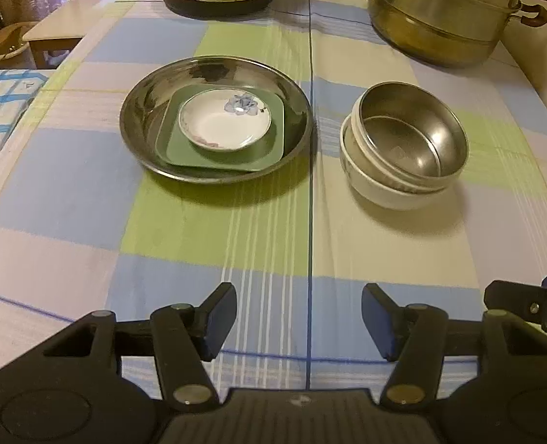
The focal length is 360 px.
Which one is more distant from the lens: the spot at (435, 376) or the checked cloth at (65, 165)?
checked cloth at (65, 165)
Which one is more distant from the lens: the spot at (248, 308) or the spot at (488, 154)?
spot at (488, 154)
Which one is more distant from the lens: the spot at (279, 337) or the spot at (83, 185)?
spot at (83, 185)
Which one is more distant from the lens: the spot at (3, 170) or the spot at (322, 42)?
spot at (322, 42)
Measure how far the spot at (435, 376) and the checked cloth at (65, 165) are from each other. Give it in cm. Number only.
41.2
